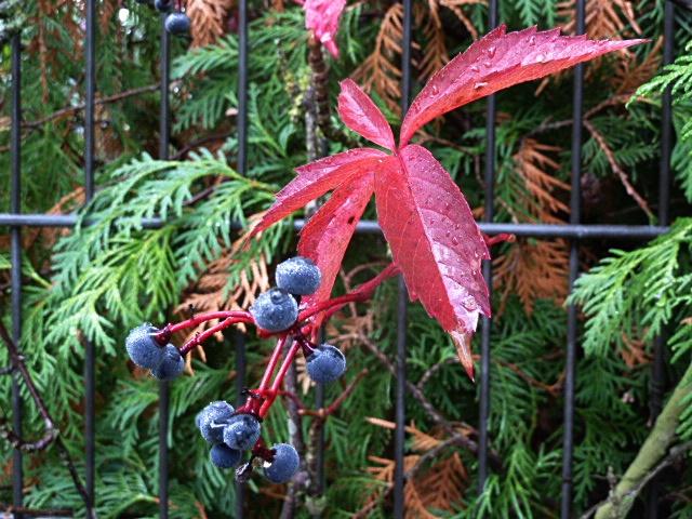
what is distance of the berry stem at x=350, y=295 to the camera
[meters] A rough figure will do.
~0.38 m
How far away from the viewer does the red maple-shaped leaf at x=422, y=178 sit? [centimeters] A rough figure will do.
~36 cm
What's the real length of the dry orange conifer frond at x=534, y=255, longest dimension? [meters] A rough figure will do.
~0.10 m
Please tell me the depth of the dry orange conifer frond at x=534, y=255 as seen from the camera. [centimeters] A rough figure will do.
~76 cm
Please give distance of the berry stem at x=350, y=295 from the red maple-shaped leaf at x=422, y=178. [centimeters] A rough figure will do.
~4 cm
